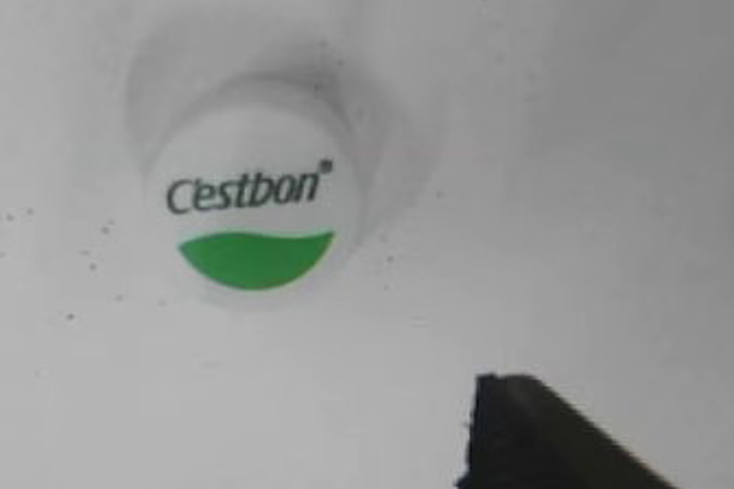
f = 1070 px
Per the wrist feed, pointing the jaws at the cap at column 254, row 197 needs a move up.
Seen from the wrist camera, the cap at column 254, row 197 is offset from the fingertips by 0.7 cm to the right.
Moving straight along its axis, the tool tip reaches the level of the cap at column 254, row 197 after 2.0 cm.
